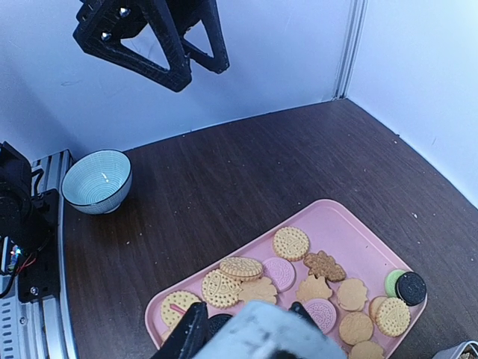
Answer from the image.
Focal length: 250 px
how far do the fingers have to go forward to get to the pink tray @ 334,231
Round it. Answer: Ignoring sideways offset, the pink tray is ahead of the fingertips along the tool axis by 21 centimetres.
what's the side-to-side gap from the fingers to the pink tray
Round it. Answer: To line the gripper up with the pink tray, it needs to move 13 centimetres to the right.
In gripper-forward terms, how far away is the round golden cookie @ 291,243 from the tips? Round it. Answer: The fingertips would come level with the round golden cookie @ 291,243 after a forward move of 19 centimetres.
Tell me whether the round golden cookie @ 291,243 sits left of the fingers. Answer yes or no. Answer: No.
